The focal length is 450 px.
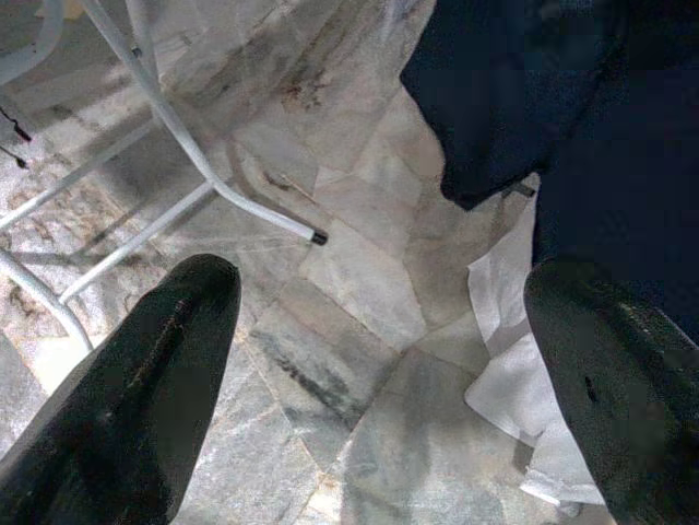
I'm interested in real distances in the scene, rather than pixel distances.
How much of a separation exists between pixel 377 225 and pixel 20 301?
0.717m

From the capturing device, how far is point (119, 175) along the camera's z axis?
100.5 centimetres

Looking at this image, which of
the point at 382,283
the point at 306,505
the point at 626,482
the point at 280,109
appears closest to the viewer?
the point at 626,482

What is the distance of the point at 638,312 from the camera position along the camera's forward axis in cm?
7.0

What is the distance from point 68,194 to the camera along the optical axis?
981 millimetres

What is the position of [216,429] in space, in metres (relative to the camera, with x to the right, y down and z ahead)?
(-0.229, 0.279, 0.739)

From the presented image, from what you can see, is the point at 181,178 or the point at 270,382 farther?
the point at 181,178

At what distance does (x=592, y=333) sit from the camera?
0.245ft

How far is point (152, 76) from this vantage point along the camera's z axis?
70.6 centimetres

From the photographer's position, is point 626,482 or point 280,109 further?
point 280,109

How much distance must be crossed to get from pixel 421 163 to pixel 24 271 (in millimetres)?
778

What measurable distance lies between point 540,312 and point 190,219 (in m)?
0.941

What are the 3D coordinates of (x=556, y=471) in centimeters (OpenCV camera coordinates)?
(30.1, 31.3, 66.0)

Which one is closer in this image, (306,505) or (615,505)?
(615,505)

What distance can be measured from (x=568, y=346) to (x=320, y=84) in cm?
117.6

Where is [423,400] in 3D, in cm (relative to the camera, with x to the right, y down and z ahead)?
(11.8, 23.7, 75.8)

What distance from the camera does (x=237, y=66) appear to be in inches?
46.92

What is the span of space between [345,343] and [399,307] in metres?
0.123

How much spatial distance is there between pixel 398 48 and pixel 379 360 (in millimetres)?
869

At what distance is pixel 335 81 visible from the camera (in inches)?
45.54

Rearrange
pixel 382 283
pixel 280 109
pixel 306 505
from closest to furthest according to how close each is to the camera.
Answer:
1. pixel 306 505
2. pixel 382 283
3. pixel 280 109

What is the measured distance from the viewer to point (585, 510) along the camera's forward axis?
67.2 centimetres

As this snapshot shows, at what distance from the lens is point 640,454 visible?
0.208 feet
